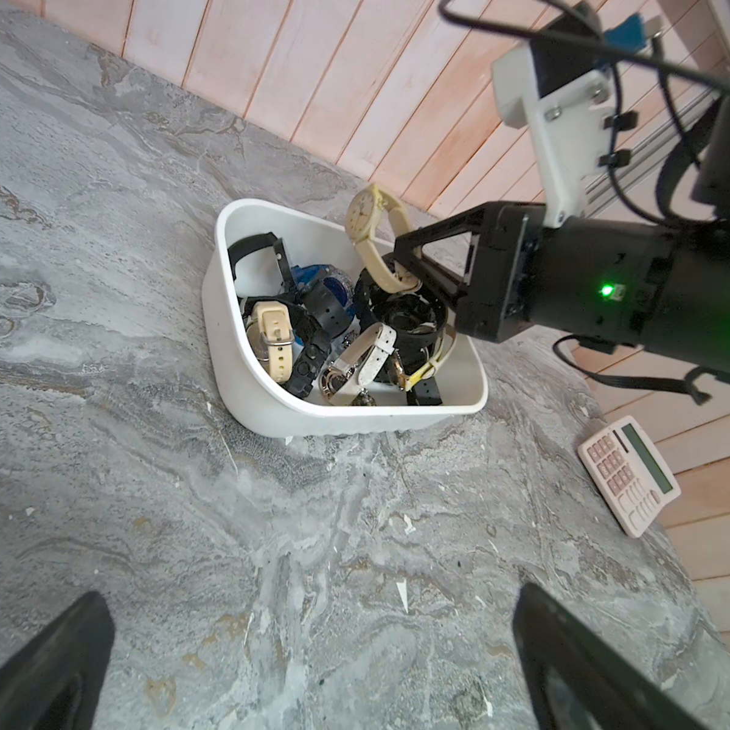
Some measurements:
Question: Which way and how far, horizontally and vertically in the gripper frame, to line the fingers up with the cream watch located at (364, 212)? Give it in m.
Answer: You'd move 0.034 m right and 0.055 m up.

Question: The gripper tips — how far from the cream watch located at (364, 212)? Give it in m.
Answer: 0.228 m, roughly.

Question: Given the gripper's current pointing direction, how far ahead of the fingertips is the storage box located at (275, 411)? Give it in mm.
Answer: 140 mm ahead.

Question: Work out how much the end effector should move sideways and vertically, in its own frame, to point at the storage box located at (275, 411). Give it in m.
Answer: It's 0.021 m left and 0.038 m down.

